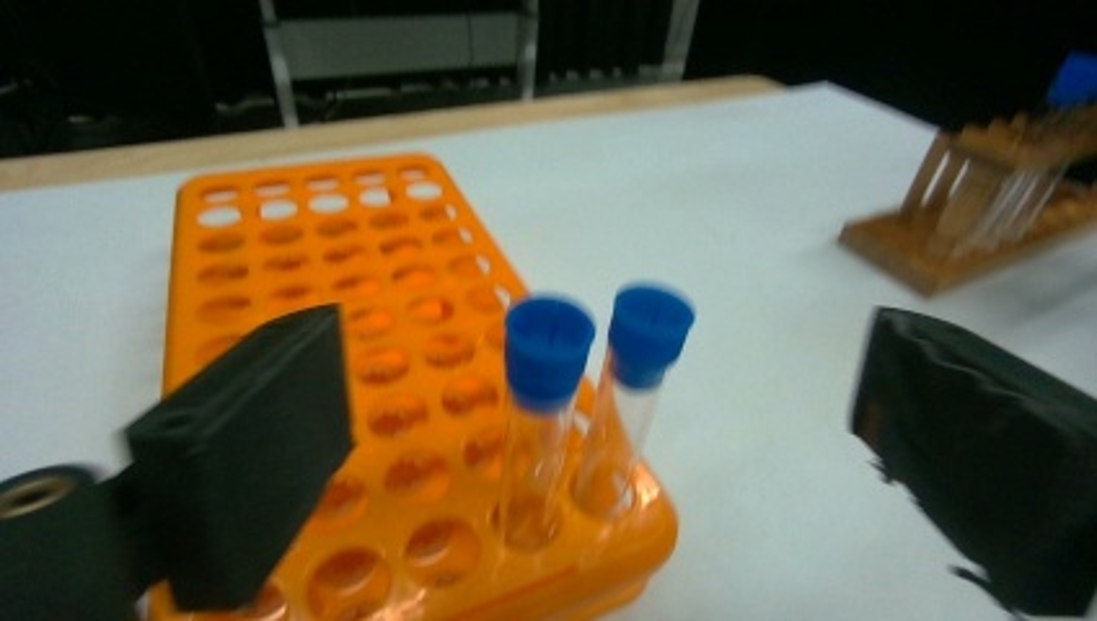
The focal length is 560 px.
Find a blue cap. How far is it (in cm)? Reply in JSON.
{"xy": [653, 311], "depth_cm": 11.7}
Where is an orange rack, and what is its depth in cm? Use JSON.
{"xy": [355, 234], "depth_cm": 24.3}
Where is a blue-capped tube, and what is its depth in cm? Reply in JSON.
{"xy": [549, 327], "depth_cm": 10.4}
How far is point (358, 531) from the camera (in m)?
0.141
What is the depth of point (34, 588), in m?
0.047
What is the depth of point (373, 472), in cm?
15.5
